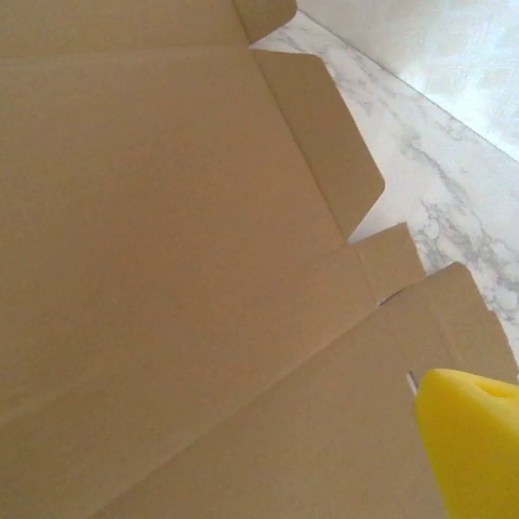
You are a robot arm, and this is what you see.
Query: How far do the arm's fingertips sit from the cardboard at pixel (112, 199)?
[A] 28.8cm [B] 3.7cm [C] 14.5cm [D] 7.3cm
Result: [C] 14.5cm
